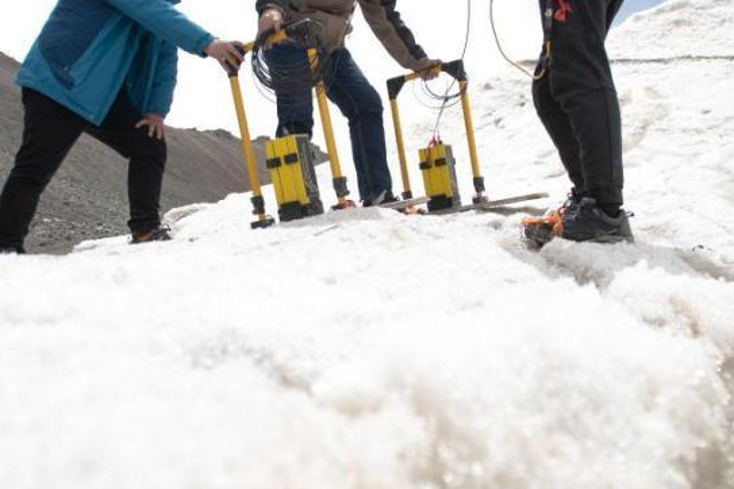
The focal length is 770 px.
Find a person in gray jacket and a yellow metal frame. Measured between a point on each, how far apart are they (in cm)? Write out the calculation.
Person in gray jacket: pixel (330, 0), depth ≈ 373.2 cm
Yellow metal frame: pixel (249, 143), depth ≈ 378.2 cm
Offset in the image plane ≈ 78.9 cm
Depth offset = 378.2 − 373.2 = 5.0 cm
Distance = √(offset in the image plane² + depth offset²) = √(78.9² + 5.0²) = 79.1 cm
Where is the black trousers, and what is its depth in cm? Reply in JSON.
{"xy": [584, 74], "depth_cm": 243.8}
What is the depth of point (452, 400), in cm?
126.5
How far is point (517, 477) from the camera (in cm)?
118.6
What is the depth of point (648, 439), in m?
1.311
